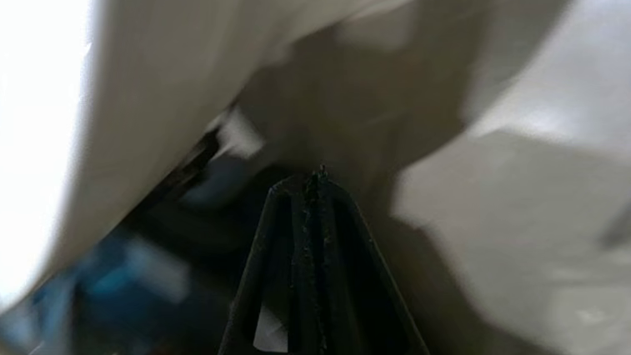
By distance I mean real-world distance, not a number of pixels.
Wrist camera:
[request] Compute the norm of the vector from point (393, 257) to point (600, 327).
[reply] About 19.9cm.
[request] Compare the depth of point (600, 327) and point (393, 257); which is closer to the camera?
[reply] Point (600, 327).
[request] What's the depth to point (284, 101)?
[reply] About 61.5cm.
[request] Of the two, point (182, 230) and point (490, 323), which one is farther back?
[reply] Point (490, 323).
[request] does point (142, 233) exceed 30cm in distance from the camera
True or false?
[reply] True.
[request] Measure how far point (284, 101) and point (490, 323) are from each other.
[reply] About 31.8cm.
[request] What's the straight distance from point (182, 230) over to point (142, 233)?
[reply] About 3.6cm.
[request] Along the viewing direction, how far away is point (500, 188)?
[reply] About 50.9cm.
